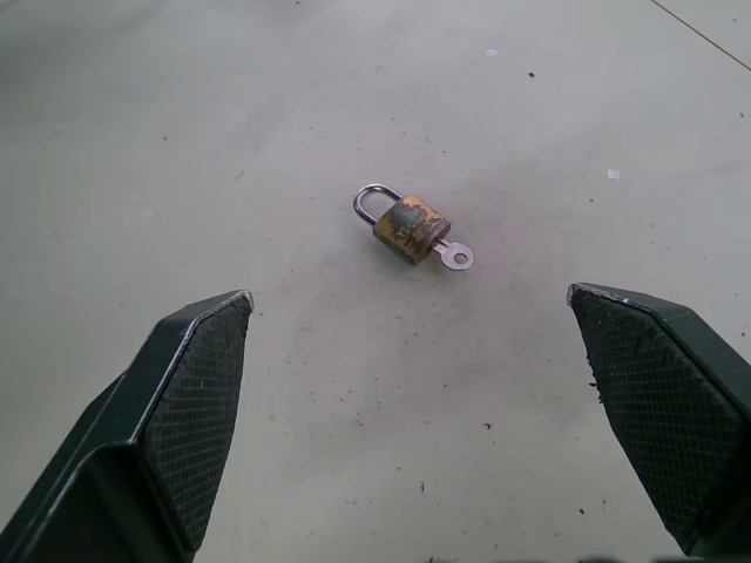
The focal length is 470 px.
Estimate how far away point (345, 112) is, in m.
0.236
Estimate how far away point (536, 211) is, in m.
0.197
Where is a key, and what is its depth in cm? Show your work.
Pixel: (453, 255)
Endpoints: (439, 239), (468, 268)
Apparent span = sqrt((468 - 439)^2 + (268 - 239)^2) = 41 px
True span: about 1.6 cm
Depth = focal length * true span / apparent span = 470 * 1.6 / 41 = 18.3 cm
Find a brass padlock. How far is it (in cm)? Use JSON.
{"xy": [410, 226], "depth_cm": 18.9}
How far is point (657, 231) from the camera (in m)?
0.188
